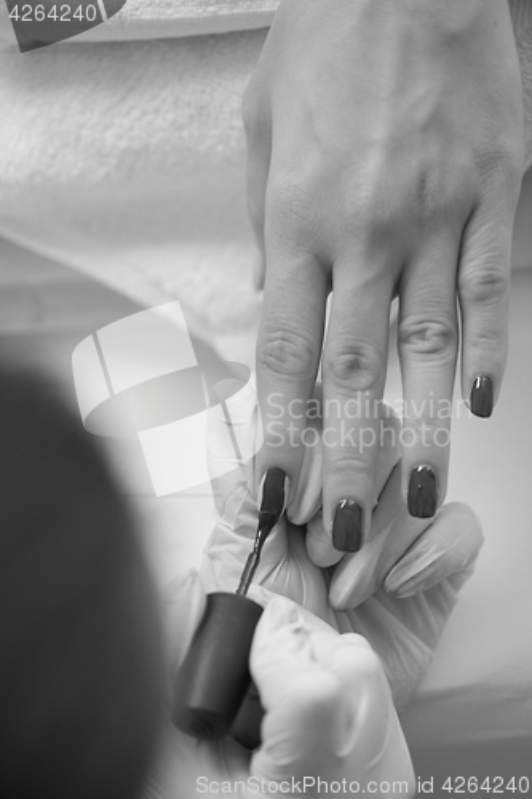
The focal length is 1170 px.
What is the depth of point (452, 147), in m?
0.34
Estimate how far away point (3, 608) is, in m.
0.31
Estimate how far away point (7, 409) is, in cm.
33.8
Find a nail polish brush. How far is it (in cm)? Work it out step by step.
Pixel: (224, 639)
Opposite edges: (195, 735), (281, 470)
Apparent span = sqrt((281 - 195)^2 + (735 - 470)^2) = 279 px
Real span ≈ 7.0 cm
Depth = focal length * real span / apparent span = 1170 * 7.0 / 279 = 29.4 cm
